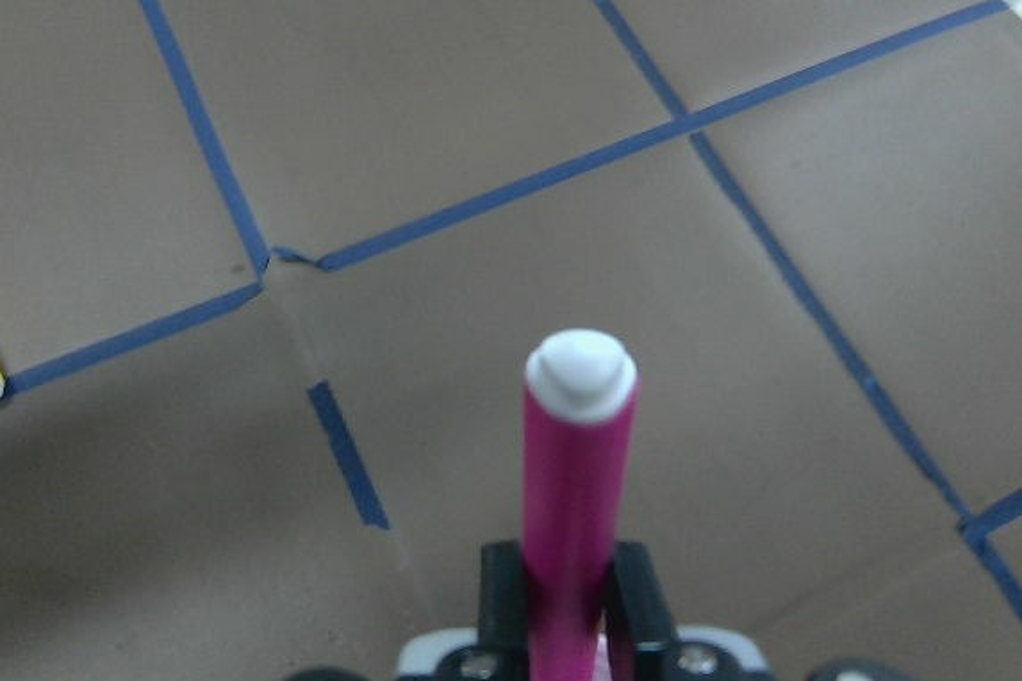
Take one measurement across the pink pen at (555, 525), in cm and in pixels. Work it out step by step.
Physical span ≈ 1.5 cm
Edges: (521, 525), (616, 526)
Apparent span = √((616 − 521)² + (526 − 525)²) = 95 px
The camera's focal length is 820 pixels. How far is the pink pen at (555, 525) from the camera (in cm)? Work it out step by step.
Distance = focal length × physical span ÷ apparent span = 820 × 1.5 ÷ 95 = 12.9 cm
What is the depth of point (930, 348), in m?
0.412
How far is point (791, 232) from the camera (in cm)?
43.3
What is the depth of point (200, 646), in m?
0.334
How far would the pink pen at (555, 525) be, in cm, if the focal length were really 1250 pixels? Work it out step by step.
Distance = focal length × physical span ÷ apparent span = 1250 × 1.5 ÷ 95 = 19.7 cm
